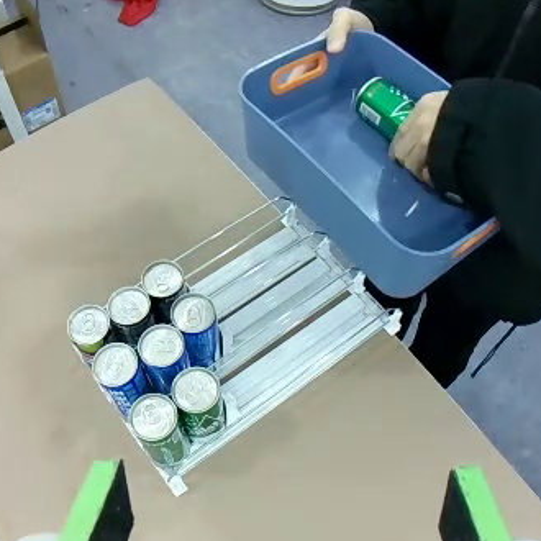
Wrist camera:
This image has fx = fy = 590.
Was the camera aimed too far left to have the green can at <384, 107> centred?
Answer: Yes.
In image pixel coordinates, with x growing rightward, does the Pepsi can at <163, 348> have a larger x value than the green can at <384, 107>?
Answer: No.
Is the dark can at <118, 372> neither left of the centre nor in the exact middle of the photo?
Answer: No.
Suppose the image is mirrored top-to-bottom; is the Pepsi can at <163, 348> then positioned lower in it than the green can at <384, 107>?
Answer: No.
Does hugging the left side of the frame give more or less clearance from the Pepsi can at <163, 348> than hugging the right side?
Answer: Less.
